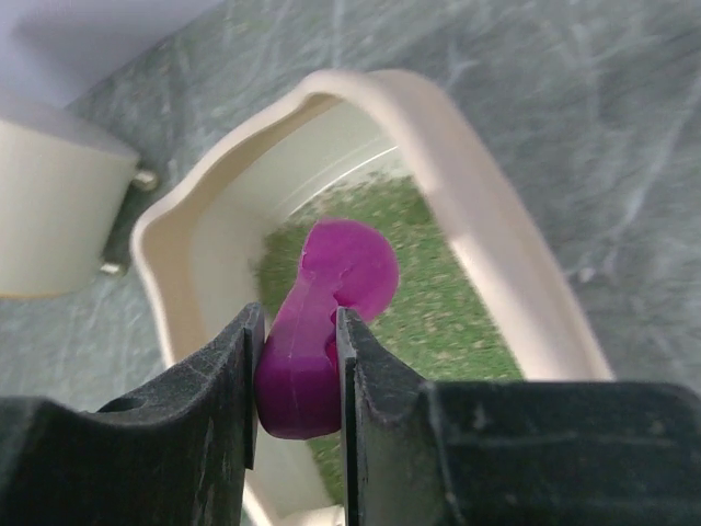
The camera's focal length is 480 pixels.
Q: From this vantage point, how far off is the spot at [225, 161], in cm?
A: 34.6 centimeters
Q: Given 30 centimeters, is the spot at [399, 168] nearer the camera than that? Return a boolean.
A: false
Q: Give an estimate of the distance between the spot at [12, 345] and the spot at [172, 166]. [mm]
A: 433 millimeters
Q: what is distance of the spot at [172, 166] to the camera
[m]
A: 0.564 meters
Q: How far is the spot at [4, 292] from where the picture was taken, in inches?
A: 17.6 inches
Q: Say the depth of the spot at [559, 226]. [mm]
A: 362 millimeters
